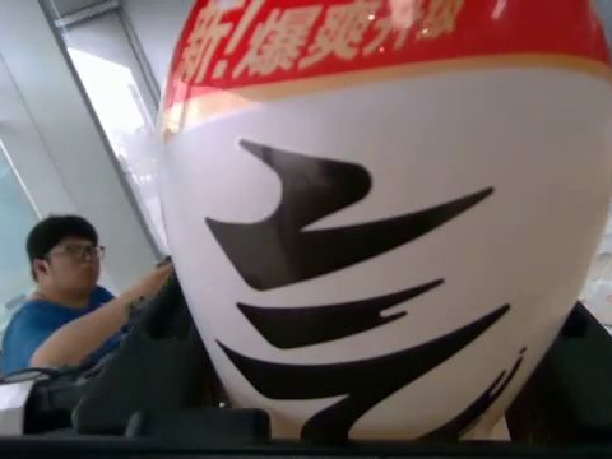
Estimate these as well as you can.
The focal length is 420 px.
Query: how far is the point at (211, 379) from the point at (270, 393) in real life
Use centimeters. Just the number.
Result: 1.7
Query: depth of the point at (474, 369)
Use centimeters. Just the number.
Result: 6.4
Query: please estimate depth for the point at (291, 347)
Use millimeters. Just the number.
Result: 63
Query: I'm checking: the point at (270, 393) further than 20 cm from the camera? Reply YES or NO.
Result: NO
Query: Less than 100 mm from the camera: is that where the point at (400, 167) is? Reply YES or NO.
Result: YES
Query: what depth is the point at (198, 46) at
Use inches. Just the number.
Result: 2.3
